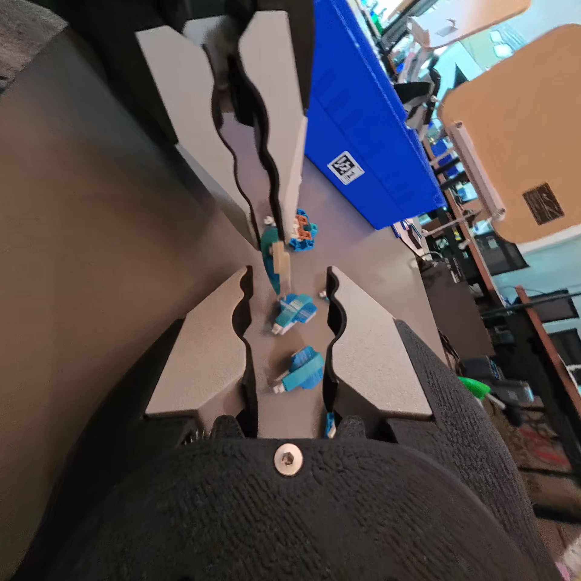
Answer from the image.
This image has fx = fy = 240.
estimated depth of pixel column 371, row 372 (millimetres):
73
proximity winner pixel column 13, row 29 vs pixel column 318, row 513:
pixel column 318, row 513
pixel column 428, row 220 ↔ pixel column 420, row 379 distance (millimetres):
3467
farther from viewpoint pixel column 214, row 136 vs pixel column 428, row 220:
pixel column 428, row 220
